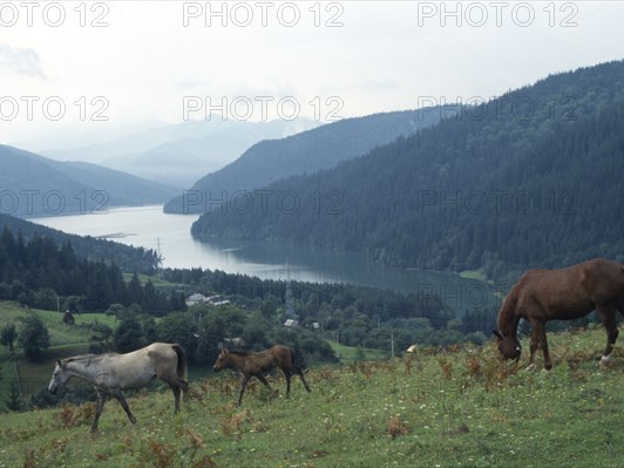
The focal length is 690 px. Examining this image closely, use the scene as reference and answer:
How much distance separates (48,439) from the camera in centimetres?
1821

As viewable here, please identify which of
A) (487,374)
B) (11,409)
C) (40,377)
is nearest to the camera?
(487,374)

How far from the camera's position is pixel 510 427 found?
1144cm

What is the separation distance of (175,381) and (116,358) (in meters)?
1.76

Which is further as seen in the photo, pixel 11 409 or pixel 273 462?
pixel 11 409

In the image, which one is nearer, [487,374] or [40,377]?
[487,374]

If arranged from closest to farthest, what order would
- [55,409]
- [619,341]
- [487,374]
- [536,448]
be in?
[536,448] < [487,374] < [619,341] < [55,409]

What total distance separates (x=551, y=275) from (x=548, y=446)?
578 centimetres

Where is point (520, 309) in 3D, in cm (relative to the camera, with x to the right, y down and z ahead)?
(473, 171, 1586)

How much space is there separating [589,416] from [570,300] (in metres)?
3.82

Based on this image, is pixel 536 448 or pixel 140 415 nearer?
pixel 536 448

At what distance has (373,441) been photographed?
1210 centimetres

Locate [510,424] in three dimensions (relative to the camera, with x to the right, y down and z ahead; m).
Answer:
(3.30, 3.16, 11.59)

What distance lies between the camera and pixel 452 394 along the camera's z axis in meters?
14.2

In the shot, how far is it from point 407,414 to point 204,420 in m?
5.75

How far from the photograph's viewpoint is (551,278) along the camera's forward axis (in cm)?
1539

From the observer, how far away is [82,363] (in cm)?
1888

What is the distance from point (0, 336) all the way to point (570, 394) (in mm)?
69385

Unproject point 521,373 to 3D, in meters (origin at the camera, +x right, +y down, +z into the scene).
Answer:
(4.49, 2.99, 14.95)

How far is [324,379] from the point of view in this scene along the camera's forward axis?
68.3 ft

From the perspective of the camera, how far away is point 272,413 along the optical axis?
52.8 feet

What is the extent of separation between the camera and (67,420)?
19.8 m

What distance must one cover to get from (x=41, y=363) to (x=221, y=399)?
181ft
